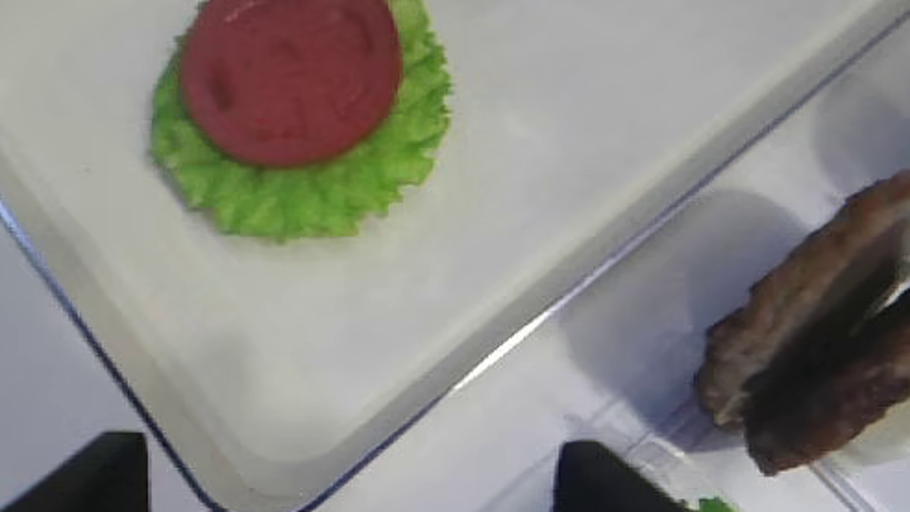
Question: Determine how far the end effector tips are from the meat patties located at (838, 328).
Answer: 18.9 cm away.

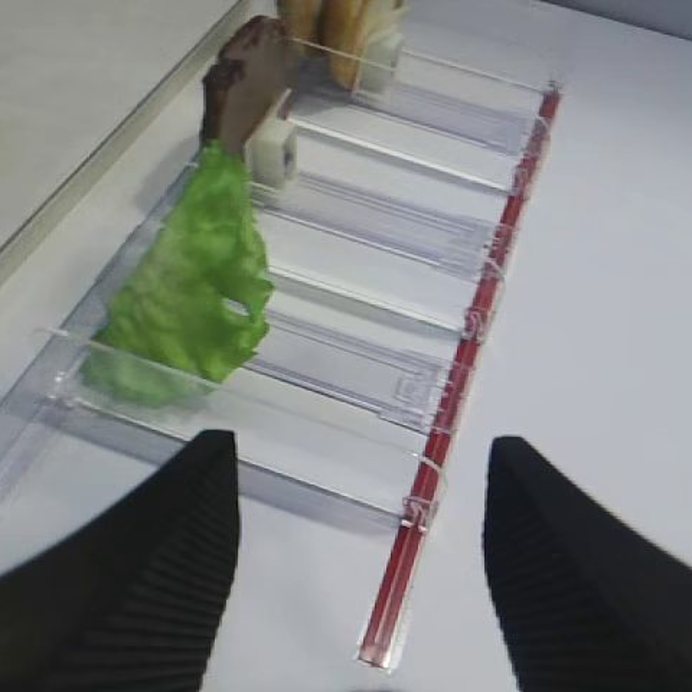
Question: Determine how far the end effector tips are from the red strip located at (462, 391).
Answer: 22.4 cm away.

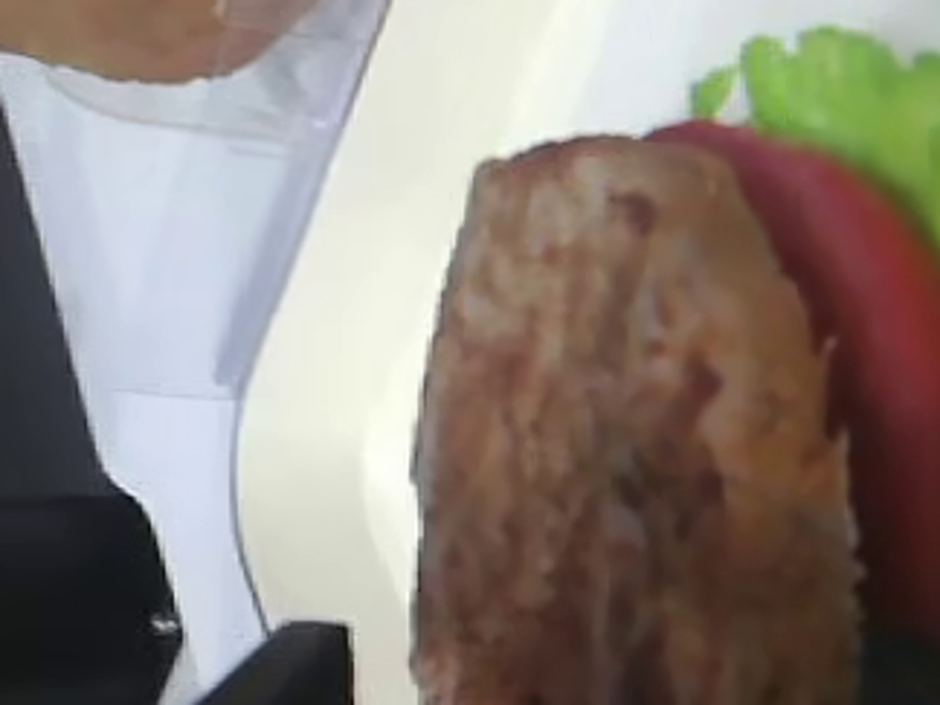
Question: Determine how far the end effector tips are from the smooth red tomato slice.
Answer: 3.8 cm away.

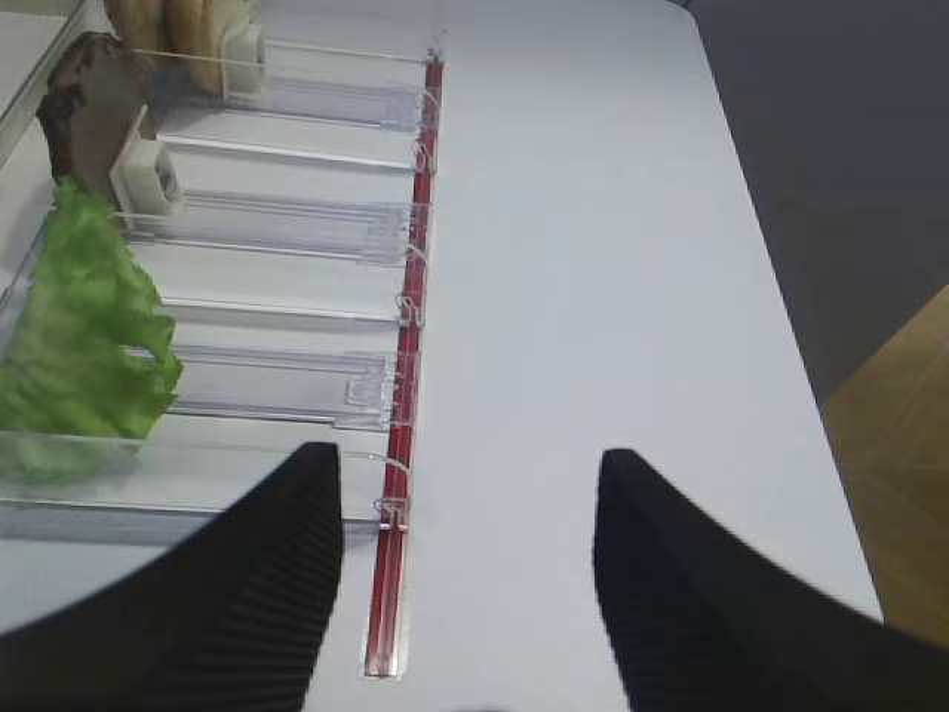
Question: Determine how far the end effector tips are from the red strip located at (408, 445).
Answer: 20.3 cm away.

